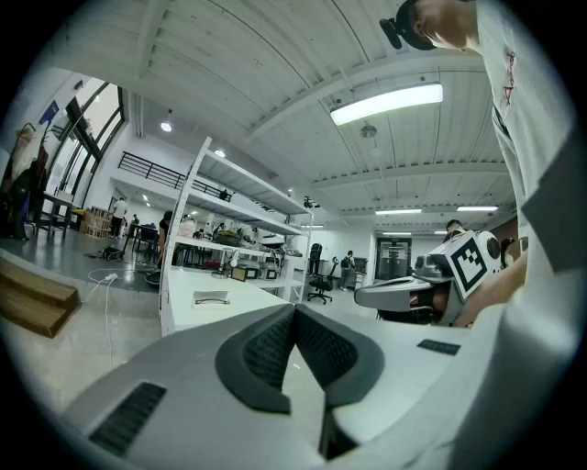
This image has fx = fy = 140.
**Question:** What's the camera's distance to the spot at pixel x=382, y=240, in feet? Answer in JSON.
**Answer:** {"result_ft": 17.6}

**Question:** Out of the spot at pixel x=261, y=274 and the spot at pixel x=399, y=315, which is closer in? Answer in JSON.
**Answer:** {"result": "spot at pixel x=399, y=315"}

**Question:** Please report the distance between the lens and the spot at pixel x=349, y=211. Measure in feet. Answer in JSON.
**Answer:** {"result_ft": 15.1}

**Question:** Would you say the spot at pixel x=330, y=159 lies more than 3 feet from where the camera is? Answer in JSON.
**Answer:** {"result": true}

